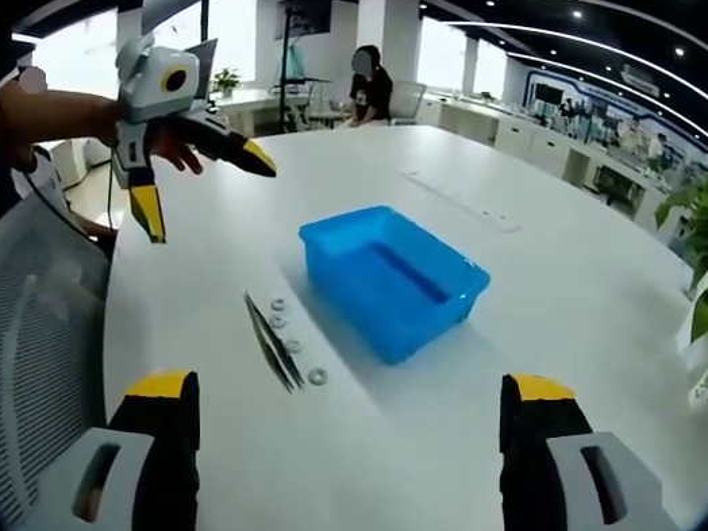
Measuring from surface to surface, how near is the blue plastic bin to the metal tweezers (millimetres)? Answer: 59 millimetres
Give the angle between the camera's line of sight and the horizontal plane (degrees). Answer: 38°
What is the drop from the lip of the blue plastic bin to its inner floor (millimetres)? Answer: 52 millimetres
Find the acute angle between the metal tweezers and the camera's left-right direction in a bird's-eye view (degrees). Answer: 59°
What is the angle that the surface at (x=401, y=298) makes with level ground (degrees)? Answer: 0°
